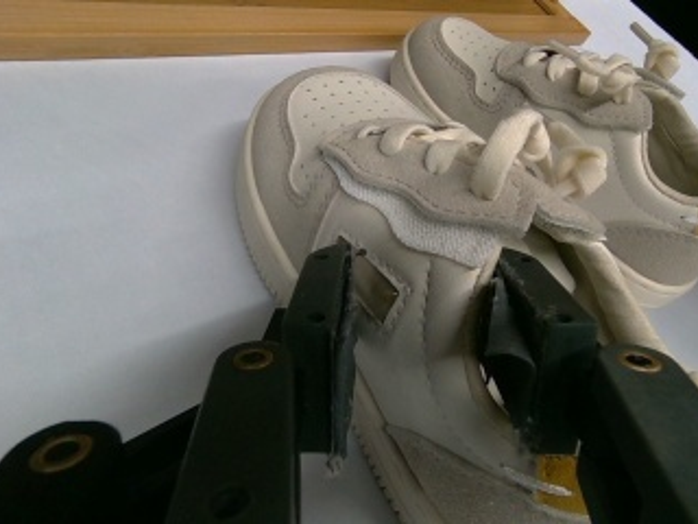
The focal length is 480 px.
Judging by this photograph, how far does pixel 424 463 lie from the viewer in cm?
9.3

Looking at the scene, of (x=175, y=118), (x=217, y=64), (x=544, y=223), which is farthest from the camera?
(x=217, y=64)

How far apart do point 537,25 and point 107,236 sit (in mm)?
299

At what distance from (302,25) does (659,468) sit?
0.224 metres

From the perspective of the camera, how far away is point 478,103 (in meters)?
0.190

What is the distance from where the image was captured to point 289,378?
2.59 inches

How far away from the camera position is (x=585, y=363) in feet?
0.237

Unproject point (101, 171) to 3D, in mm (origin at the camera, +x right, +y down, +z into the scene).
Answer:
(-78, -29, 155)

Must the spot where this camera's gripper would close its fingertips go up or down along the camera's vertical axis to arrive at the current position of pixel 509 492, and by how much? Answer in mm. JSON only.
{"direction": "down", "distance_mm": 35}

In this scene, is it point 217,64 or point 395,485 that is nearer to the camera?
point 395,485

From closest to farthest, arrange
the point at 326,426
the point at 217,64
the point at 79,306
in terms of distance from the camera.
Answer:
1. the point at 326,426
2. the point at 79,306
3. the point at 217,64

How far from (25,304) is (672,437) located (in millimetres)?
142

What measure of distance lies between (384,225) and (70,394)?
3.41 inches

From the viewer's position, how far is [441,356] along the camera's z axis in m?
0.090

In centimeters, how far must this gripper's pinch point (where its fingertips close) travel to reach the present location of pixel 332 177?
3.5

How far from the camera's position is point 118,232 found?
14.5 cm

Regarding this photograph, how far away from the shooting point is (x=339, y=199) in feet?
0.359

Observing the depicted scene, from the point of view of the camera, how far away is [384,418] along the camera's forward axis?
0.100 m

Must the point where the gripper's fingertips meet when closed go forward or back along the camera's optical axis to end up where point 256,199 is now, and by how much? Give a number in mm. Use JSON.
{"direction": "forward", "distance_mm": 29}

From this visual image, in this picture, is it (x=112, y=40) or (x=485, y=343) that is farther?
(x=112, y=40)

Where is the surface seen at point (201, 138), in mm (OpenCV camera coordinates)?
(-53, -45, 175)

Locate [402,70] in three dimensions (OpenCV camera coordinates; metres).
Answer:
(0.024, -0.085, 0.210)

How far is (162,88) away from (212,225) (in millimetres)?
65

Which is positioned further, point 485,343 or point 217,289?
point 217,289

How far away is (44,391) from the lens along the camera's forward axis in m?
0.117

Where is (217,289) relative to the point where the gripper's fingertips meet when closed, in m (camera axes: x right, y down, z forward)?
(-0.056, 0.001, 0.032)
